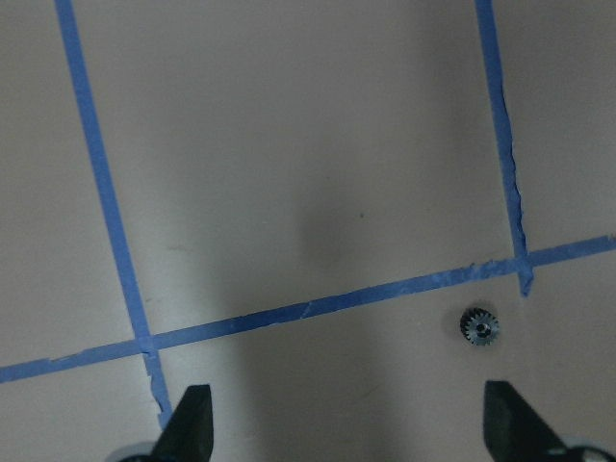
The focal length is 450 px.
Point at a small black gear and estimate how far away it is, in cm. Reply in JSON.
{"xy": [478, 328], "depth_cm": 28.1}
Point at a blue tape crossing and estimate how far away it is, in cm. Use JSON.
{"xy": [526, 267], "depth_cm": 27.9}
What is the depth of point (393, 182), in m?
0.27
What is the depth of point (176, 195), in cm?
27.5
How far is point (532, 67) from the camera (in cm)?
26.7
